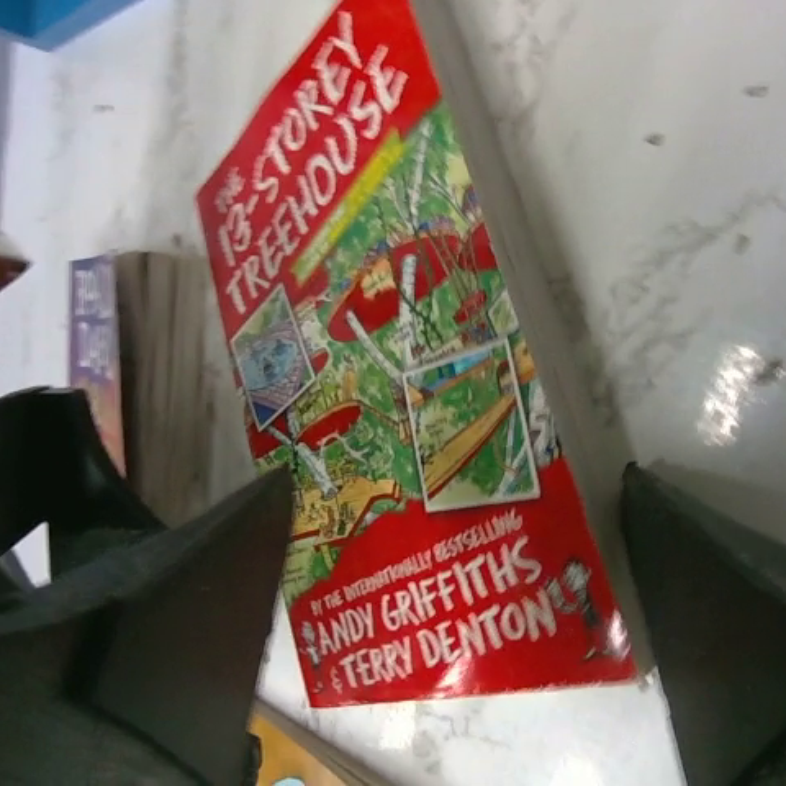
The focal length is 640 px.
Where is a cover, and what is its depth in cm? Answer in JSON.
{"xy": [444, 572], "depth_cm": 16.9}
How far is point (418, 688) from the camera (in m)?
0.177
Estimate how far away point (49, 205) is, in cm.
41.2
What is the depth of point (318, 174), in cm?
20.1
